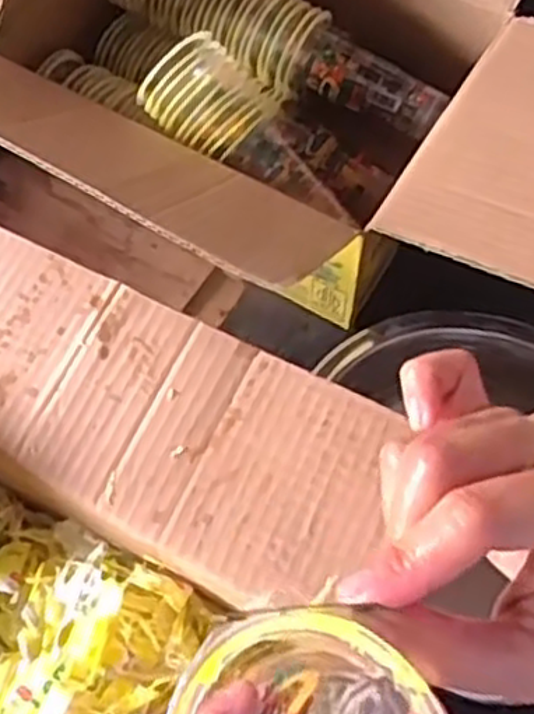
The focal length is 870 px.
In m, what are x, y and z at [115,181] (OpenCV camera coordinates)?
(-0.090, -0.104, 0.501)

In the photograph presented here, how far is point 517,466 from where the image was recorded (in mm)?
241

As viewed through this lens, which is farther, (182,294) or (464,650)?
(182,294)

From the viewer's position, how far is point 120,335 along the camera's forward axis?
0.505m

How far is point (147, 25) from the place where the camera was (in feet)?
2.283

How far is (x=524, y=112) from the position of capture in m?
0.591

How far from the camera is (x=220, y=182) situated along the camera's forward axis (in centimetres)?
55.2

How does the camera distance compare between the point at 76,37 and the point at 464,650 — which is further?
the point at 76,37

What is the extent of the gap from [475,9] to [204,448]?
41.4cm

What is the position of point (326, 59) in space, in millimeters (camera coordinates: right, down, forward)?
(46, -229, 649)

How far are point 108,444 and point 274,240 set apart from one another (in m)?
0.150

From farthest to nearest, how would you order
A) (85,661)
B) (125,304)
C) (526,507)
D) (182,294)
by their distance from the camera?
(182,294) → (125,304) → (85,661) → (526,507)

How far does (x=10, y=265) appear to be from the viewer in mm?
526

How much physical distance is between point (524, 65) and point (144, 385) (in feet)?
1.183

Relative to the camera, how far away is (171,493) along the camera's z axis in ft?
1.566

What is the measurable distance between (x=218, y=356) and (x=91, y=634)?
0.157 metres

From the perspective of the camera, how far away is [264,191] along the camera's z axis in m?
0.559

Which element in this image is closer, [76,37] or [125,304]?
[125,304]

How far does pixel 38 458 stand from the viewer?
486 millimetres

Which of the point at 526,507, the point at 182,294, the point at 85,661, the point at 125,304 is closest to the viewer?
the point at 526,507

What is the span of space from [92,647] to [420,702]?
276 millimetres

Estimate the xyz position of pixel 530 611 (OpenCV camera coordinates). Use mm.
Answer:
(68, 65, 250)

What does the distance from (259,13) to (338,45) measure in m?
0.068
